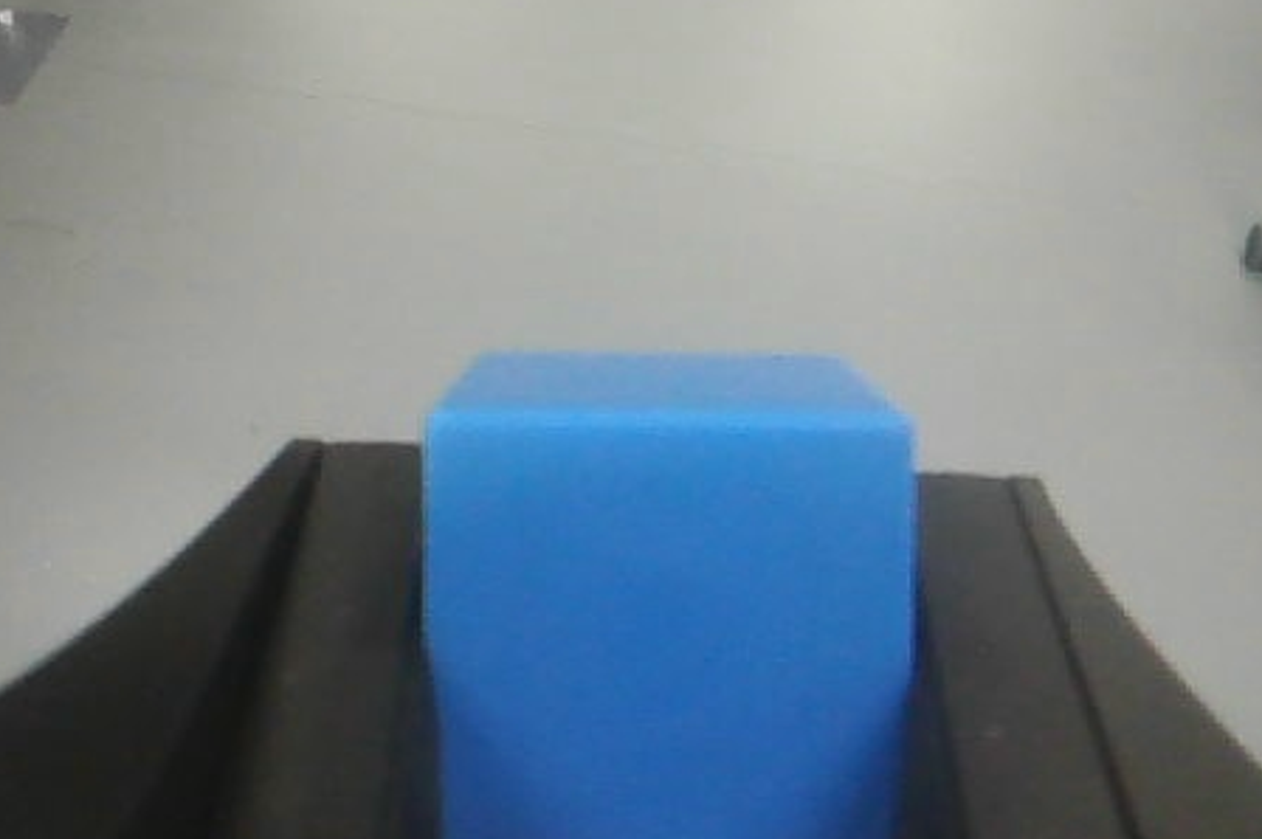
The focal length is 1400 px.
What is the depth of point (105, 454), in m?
1.262
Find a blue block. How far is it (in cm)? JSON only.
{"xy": [674, 536], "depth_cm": 11.3}
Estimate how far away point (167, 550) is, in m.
1.200
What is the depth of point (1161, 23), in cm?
186.4
